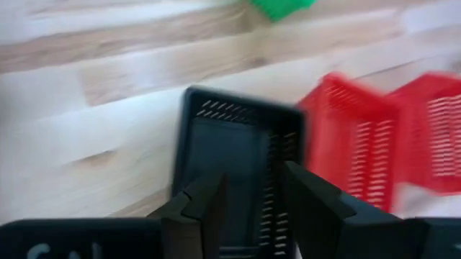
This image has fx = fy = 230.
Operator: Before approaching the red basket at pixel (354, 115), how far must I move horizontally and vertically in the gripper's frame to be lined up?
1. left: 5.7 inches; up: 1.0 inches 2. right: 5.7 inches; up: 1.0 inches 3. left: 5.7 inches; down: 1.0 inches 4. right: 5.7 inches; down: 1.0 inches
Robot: 4
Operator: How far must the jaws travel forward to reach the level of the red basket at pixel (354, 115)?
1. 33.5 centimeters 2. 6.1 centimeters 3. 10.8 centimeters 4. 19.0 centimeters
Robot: 4
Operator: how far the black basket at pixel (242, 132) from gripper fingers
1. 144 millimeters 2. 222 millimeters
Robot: 1
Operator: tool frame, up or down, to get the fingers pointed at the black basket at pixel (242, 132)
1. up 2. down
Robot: 2
